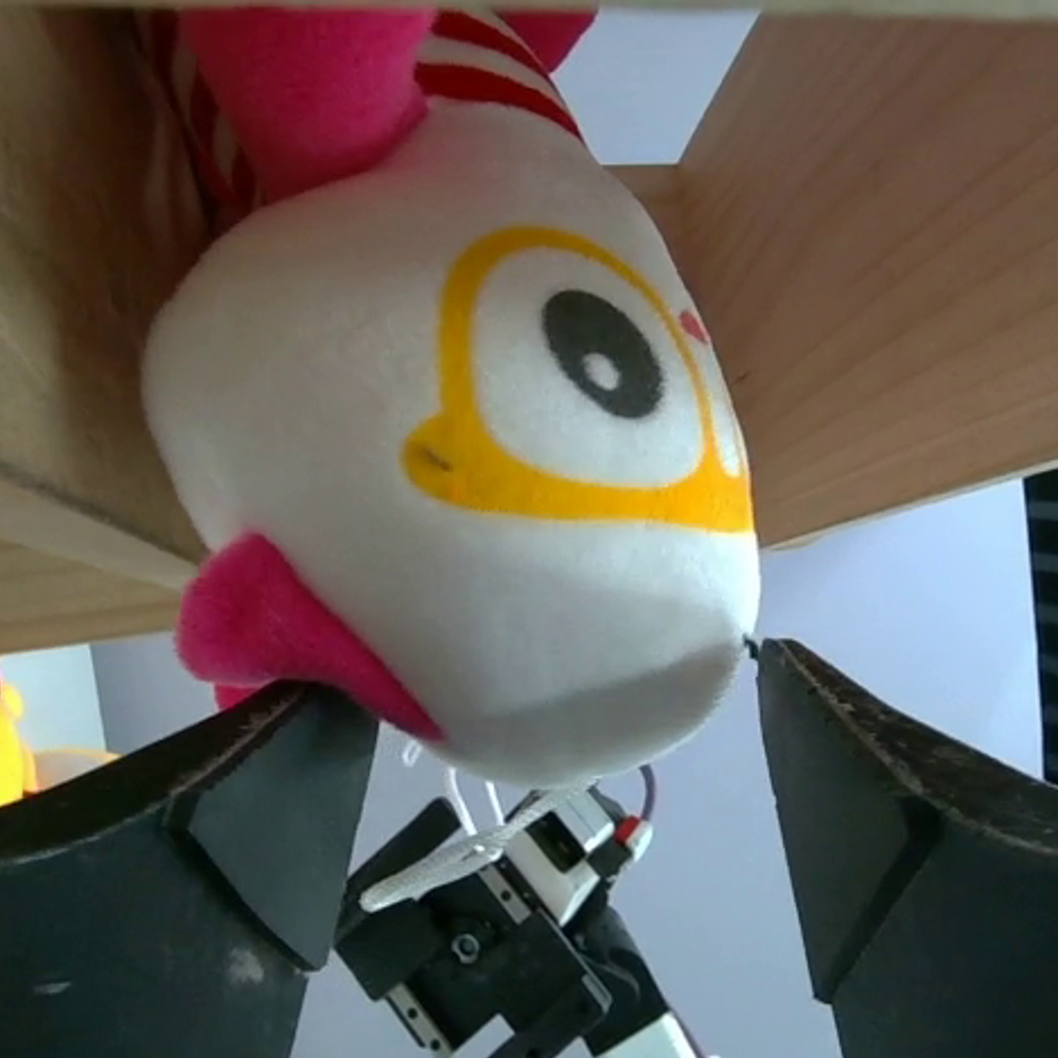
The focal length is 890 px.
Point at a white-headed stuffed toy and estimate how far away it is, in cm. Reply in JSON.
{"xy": [443, 418], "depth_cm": 10.5}
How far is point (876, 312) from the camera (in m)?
0.287
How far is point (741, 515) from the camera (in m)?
0.137
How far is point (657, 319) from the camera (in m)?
0.134
